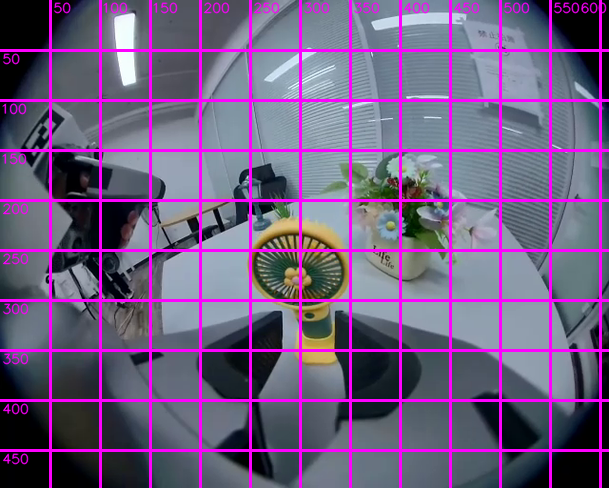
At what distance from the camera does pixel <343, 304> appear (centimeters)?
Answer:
approximately 20.6 cm
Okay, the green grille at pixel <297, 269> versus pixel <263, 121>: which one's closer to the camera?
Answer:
the green grille at pixel <297, 269>
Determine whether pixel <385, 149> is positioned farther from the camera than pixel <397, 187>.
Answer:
yes
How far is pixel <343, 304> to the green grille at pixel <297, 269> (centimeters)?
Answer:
approximately 14.1 cm
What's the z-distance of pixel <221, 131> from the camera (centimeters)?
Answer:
approximately 155.9 cm
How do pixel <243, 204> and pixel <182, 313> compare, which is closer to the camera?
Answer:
pixel <182, 313>
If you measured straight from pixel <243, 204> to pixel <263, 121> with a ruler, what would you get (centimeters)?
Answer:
approximately 80.3 cm
